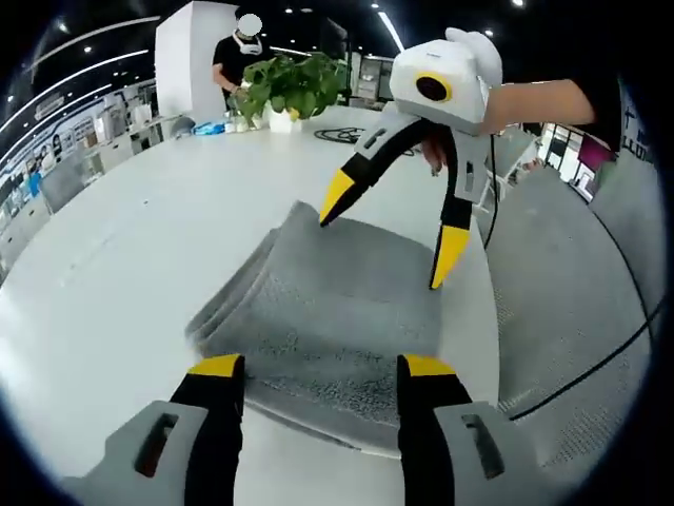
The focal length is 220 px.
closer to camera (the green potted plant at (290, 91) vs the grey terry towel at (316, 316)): The grey terry towel
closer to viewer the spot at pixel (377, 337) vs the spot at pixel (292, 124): The spot at pixel (377, 337)
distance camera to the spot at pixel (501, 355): 16.4 cm
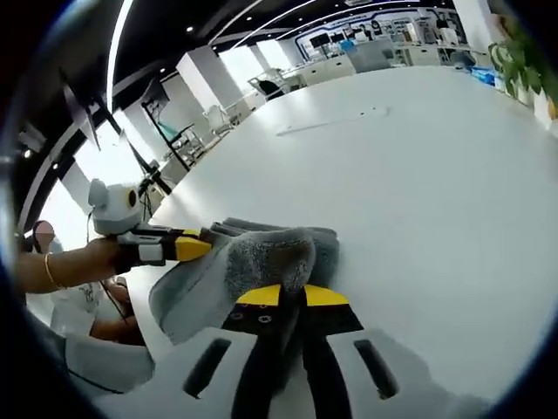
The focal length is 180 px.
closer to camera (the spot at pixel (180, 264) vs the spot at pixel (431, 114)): The spot at pixel (180, 264)
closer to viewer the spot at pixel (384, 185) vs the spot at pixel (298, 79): The spot at pixel (384, 185)
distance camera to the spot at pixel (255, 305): 8.1 cm
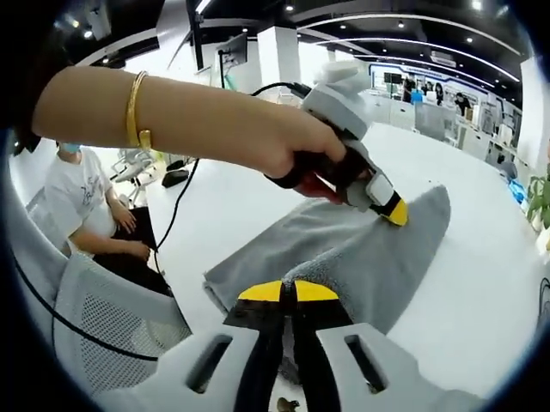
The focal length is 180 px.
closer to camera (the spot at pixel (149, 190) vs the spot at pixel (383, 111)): The spot at pixel (149, 190)
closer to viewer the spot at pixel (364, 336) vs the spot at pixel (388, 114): The spot at pixel (364, 336)
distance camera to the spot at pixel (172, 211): 38.1 cm
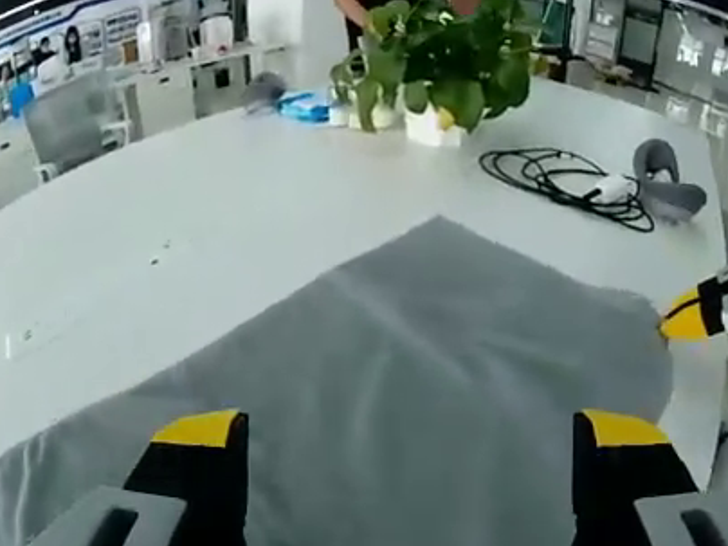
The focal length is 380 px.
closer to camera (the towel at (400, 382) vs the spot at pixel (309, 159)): The towel at (400, 382)
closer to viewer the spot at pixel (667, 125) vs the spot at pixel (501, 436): The spot at pixel (501, 436)
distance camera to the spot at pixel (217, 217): 50.7 cm
